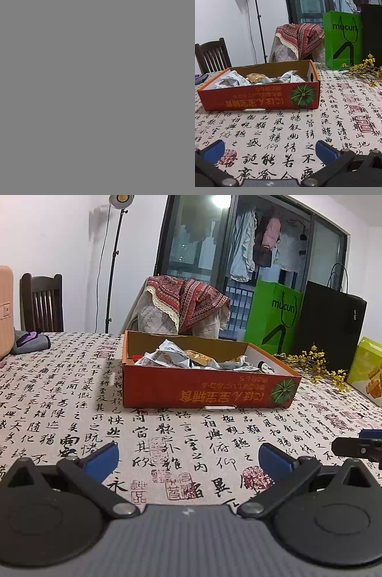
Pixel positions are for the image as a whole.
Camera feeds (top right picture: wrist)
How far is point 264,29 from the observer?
5.673 feet

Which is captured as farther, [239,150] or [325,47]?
[325,47]

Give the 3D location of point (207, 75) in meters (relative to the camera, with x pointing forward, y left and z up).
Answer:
(0.758, 0.498, 0.125)

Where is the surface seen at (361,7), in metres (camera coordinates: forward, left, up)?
(0.484, -0.347, 0.402)

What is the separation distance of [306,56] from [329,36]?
71.1cm

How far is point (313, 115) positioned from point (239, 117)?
0.177m

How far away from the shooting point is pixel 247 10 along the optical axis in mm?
1686

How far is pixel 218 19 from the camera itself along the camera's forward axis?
1.163 metres

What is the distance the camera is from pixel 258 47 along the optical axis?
1831mm

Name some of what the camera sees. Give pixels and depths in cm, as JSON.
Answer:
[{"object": "red cardboard box", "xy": [260, 98], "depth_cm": 33.0}]

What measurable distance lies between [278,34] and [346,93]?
1.014 m

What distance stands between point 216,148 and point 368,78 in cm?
56.4

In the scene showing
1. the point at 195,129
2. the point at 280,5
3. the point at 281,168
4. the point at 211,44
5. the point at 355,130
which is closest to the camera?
the point at 281,168

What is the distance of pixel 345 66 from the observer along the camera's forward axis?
499mm

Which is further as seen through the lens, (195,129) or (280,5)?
(280,5)

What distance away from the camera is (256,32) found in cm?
173.7

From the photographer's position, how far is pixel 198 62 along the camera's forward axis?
90.9cm

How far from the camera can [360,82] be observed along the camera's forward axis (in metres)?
0.462
